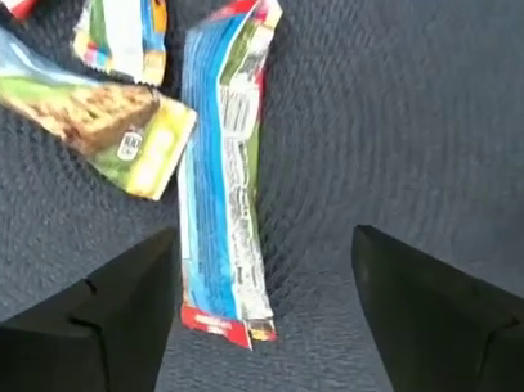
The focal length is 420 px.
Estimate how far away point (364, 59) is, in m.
0.176
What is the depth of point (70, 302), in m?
0.066
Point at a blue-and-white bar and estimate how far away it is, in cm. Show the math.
Position in the image: (222, 171)
Endpoints: (224, 335), (231, 1)
Apparent size = sqrt((231 - 224)^2 + (335 - 1)^2) = 334 px
Actual size ≈ 12.8 cm
Depth = focal length * actual size / apparent size = 420 * 12.8 / 334 = 16.1 cm
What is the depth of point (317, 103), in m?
0.176
